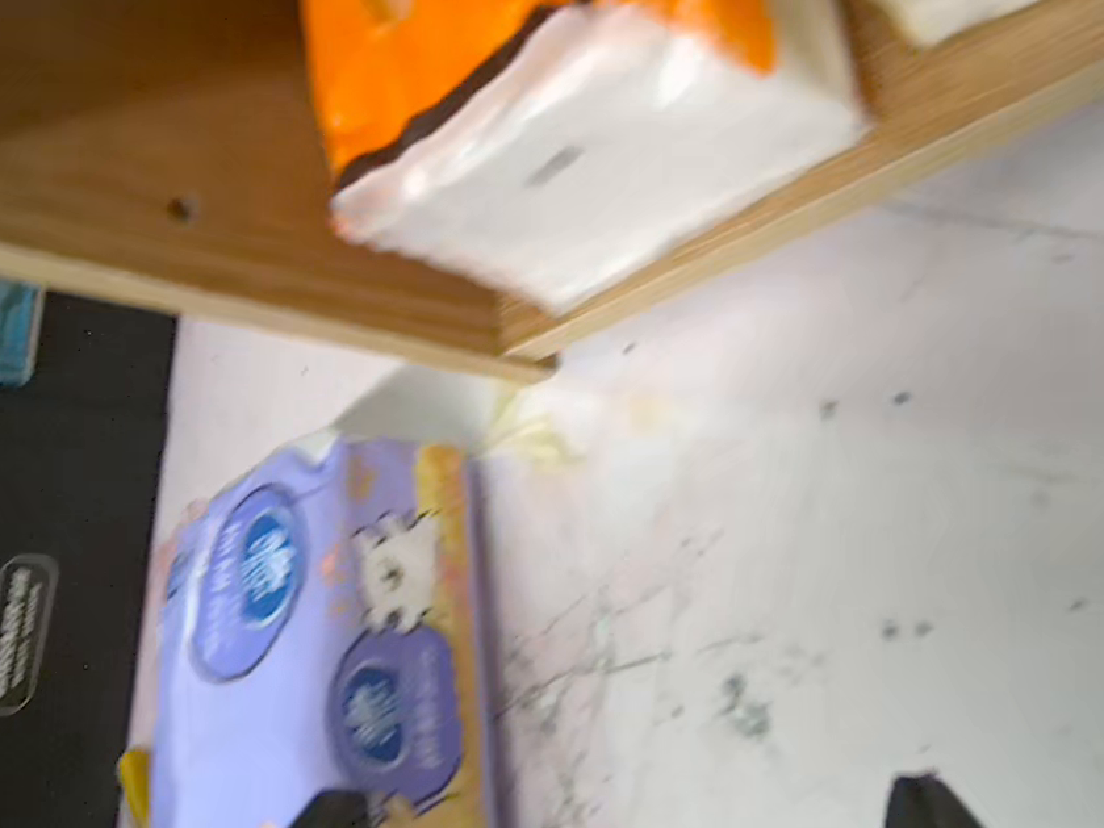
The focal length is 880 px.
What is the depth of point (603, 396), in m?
0.239
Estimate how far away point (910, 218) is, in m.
0.184
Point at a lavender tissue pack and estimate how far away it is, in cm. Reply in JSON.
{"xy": [318, 615], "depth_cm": 21.2}
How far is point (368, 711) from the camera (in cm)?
21.0
